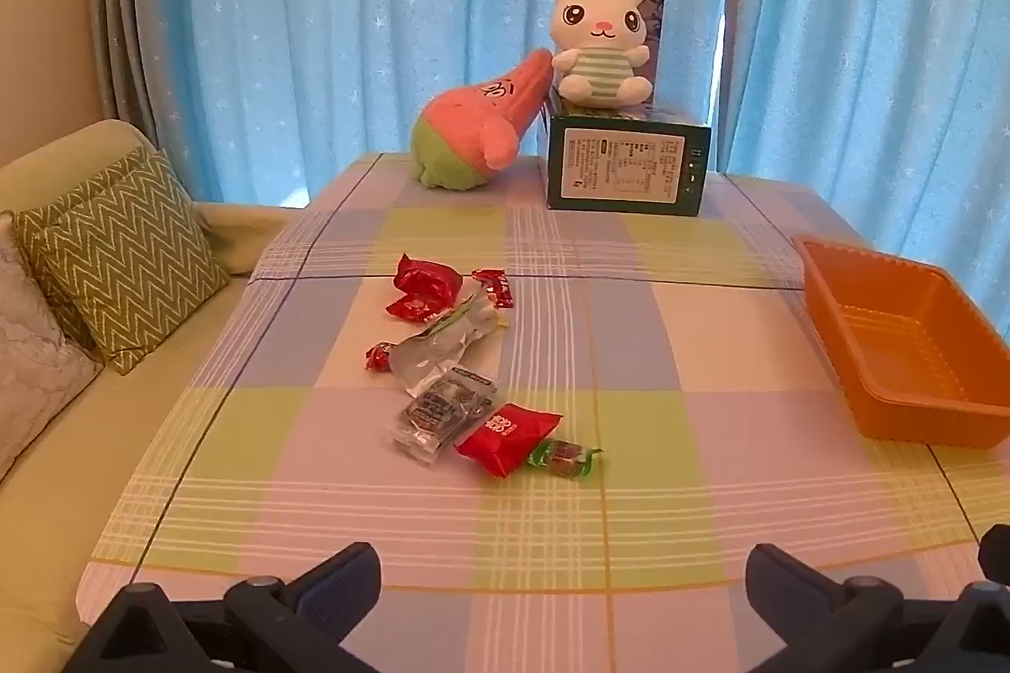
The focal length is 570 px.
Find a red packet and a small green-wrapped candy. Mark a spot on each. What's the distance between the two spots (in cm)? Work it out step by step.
Red packet: at (505, 443), depth: about 35.8 cm
Small green-wrapped candy: at (568, 460), depth: about 36.8 cm
Gap across the image: about 4.2 cm
Depth gap = 36.8 - 35.8 = 1.0 cm
Straight-line distance = sqrt(gap across the image^2 + depth gap^2) = sqrt(4.2^2 + 1.0^2) = 4.3 cm
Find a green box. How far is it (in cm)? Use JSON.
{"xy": [643, 157], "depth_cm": 65.8}
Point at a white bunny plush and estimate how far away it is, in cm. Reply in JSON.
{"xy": [597, 31], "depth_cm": 57.8}
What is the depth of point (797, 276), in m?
0.62
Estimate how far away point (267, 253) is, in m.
0.58
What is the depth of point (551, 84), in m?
0.71
